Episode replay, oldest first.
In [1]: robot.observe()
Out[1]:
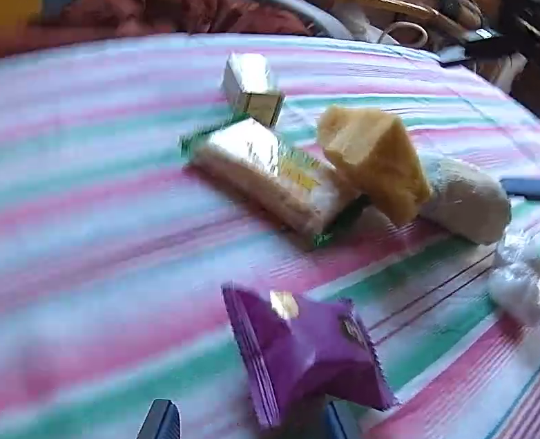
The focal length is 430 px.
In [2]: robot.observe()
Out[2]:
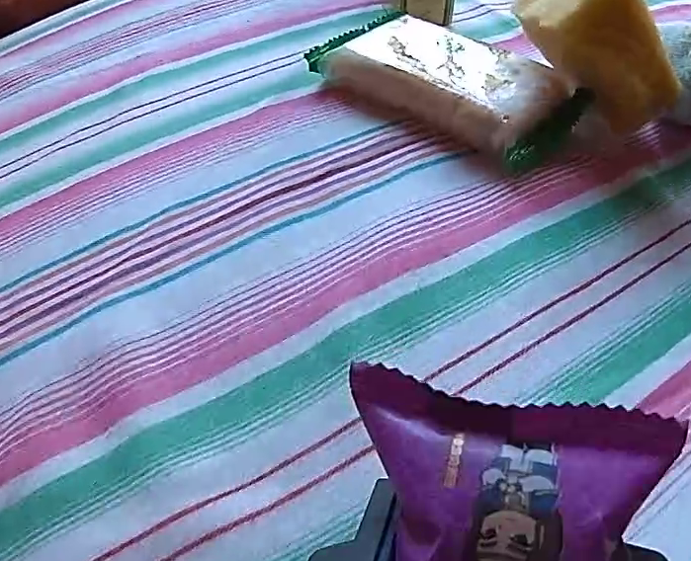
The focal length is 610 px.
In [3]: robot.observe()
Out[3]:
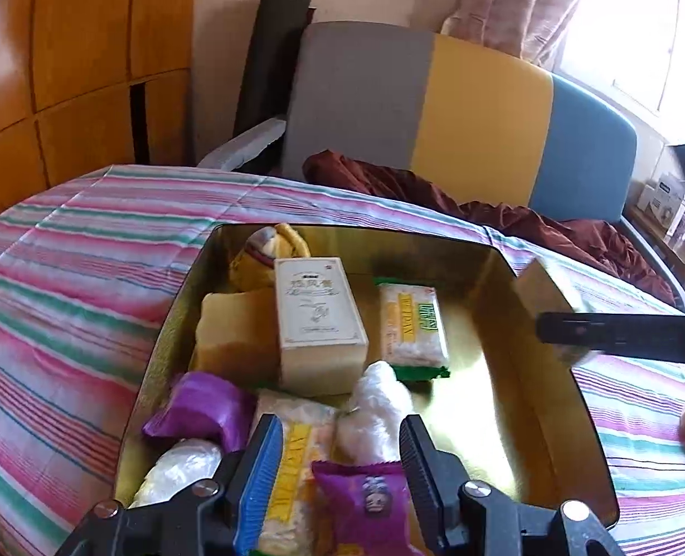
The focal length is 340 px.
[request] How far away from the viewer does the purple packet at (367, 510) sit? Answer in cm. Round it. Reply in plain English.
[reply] I'd say 13 centimeters.
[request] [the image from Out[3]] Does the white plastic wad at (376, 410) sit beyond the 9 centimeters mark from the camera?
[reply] yep
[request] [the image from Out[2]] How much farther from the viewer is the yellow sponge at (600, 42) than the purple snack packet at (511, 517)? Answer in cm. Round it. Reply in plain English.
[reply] I'd say 11 centimeters.
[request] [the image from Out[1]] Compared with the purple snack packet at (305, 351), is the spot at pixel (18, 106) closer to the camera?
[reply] nope
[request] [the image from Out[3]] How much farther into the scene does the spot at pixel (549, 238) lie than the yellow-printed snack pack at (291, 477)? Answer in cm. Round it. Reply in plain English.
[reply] Looks like 34 centimeters.
